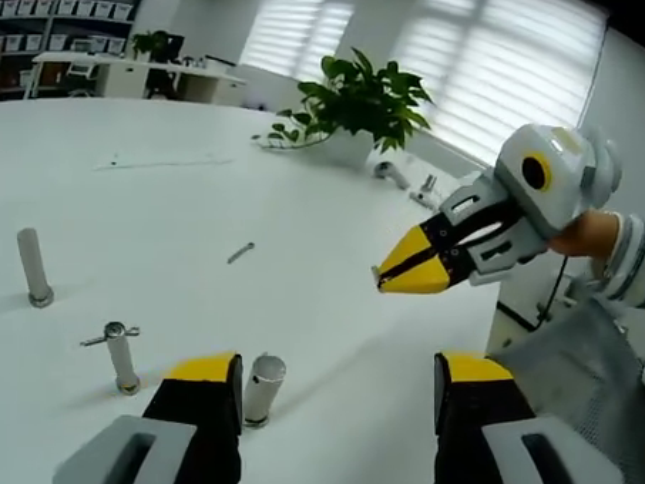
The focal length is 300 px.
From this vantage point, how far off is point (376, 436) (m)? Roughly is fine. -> 0.20
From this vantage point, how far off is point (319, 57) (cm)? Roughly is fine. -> 286
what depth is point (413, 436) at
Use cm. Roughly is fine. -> 21
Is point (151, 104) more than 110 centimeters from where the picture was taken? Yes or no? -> no
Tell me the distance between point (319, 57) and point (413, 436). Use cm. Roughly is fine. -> 343
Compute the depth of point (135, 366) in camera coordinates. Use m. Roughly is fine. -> 0.18
